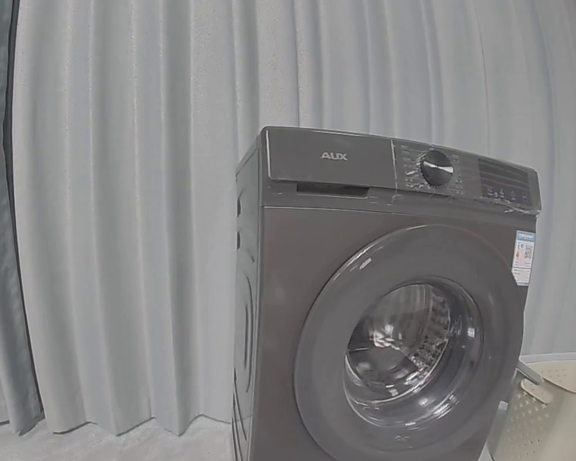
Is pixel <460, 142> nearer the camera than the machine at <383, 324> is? no
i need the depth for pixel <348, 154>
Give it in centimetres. 55.3
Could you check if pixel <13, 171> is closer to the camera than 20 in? no
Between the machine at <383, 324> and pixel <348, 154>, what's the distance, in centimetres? 40.2
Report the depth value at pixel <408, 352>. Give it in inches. 30.0
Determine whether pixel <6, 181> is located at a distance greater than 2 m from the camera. no
